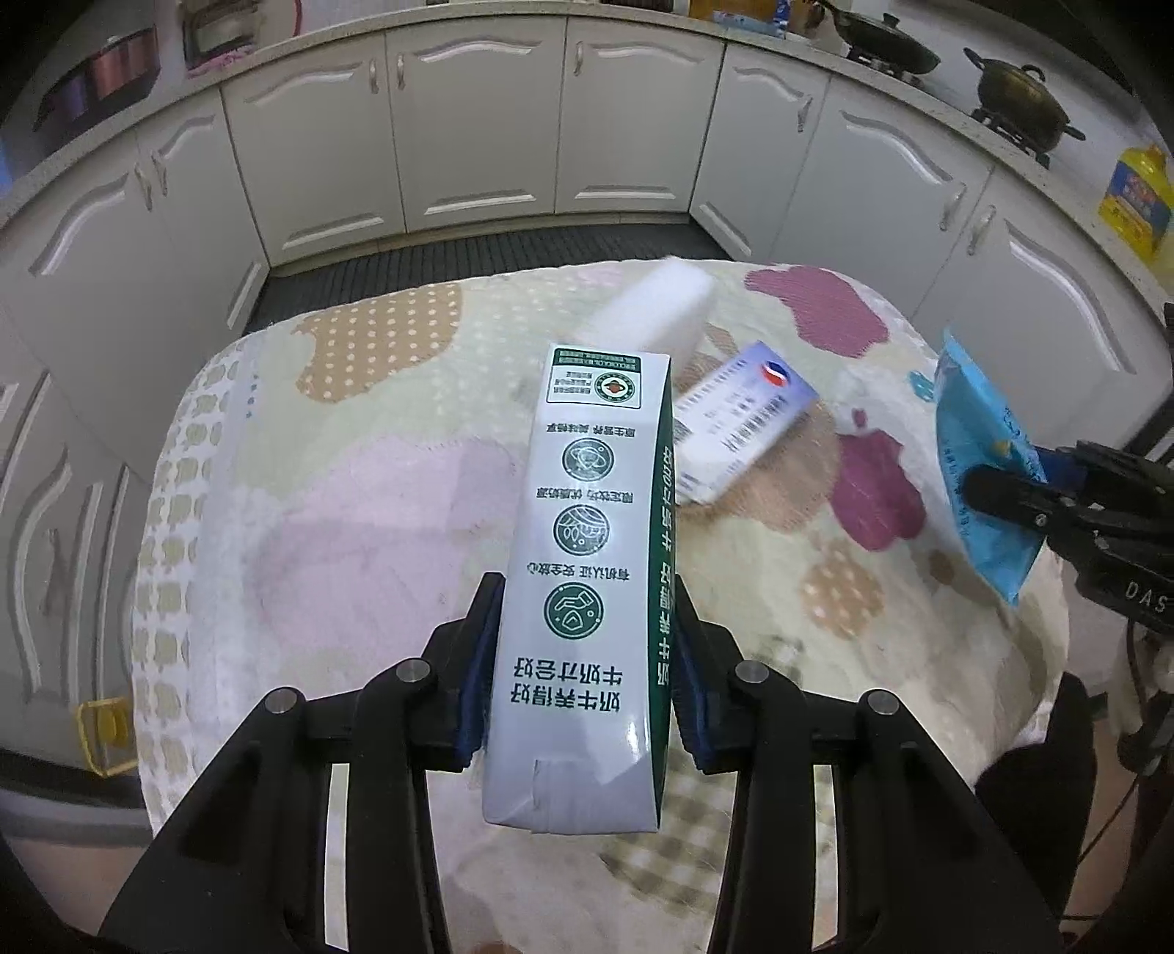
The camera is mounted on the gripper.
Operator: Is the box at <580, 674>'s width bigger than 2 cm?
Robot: yes
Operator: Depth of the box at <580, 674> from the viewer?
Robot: 8.1 cm
